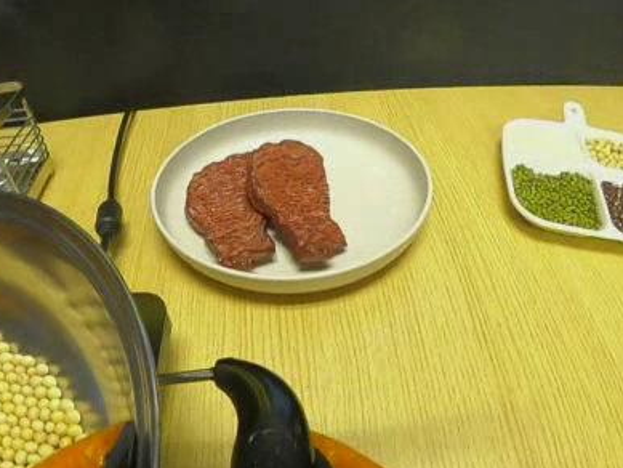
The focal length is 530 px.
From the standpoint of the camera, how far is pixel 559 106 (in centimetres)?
52.6

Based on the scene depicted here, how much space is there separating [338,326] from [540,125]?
0.305m

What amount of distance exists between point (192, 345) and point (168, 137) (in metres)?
0.270

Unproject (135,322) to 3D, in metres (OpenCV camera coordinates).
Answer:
(-0.050, 0.030, 0.142)

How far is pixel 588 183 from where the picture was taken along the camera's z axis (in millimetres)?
388

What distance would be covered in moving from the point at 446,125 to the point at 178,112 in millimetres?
280

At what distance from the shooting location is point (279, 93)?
22.34 inches

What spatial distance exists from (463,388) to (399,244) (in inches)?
4.34

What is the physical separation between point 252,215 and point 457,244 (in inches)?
5.93

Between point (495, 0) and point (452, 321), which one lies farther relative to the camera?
point (495, 0)

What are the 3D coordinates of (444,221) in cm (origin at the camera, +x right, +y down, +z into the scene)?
(10.2, -1.0, 38.5)

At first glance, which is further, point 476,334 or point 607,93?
point 607,93

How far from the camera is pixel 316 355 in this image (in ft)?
0.980

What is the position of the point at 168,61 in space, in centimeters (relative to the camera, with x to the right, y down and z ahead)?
(-15.1, -21.6, 52.3)

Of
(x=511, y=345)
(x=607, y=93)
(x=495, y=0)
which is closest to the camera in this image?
(x=511, y=345)

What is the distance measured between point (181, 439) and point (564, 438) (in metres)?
0.211

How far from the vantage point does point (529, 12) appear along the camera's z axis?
509 mm

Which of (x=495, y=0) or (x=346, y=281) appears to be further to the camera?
(x=495, y=0)

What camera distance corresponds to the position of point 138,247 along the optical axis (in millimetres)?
366

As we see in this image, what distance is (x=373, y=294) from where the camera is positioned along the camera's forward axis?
1.096 ft

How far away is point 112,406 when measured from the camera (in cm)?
16.3

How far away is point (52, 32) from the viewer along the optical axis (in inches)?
18.94

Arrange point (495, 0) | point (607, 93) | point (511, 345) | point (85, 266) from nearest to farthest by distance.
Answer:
point (85, 266) → point (511, 345) → point (495, 0) → point (607, 93)
